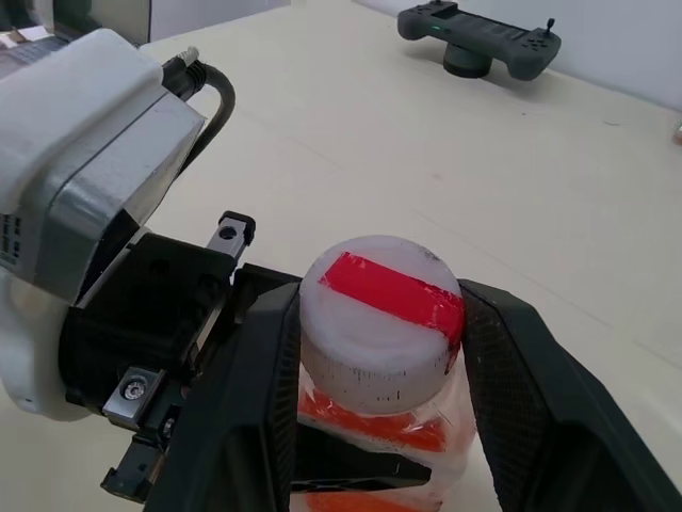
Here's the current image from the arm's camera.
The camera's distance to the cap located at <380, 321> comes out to 3.4 inches.
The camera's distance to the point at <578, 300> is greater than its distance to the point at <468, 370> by 8.3 inches.
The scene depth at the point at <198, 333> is 4.6 inches.
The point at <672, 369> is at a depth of 10.4 inches.
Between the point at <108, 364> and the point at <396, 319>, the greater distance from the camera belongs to the point at <108, 364>.
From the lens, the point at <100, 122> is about 3.2 inches away.
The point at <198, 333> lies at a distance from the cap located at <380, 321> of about 2.2 inches.
